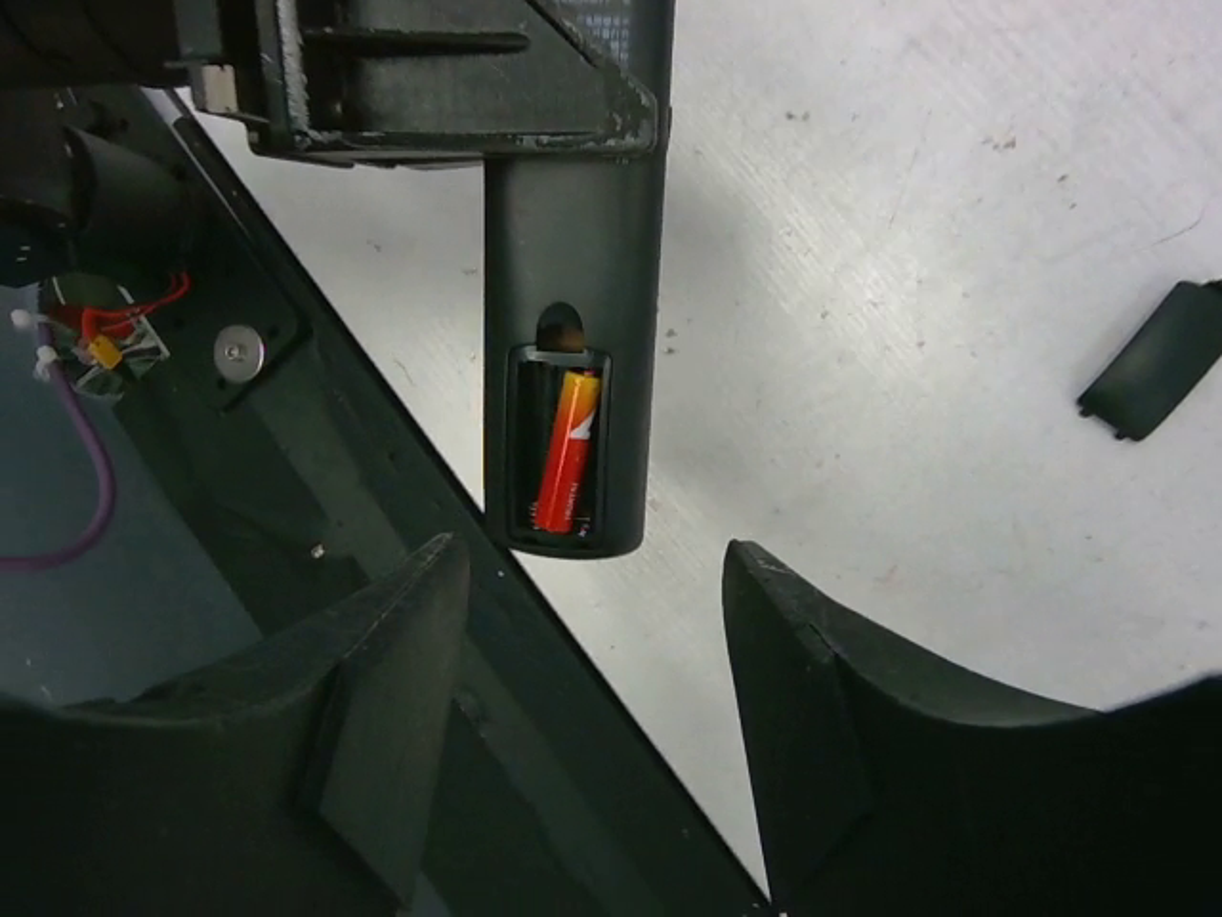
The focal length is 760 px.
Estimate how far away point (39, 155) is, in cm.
27.3
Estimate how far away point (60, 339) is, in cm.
40.1
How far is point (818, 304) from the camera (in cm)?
30.9
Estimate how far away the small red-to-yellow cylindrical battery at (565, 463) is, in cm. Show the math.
True size ~ 4.0 cm
Edge pixels: (551, 532), (585, 373)
Size in the image = sqrt((585 - 551)**2 + (532 - 373)**2) = 163 px
Depth = focal length * true size / size in the image = 760 * 4.0 / 163 = 18.7 cm
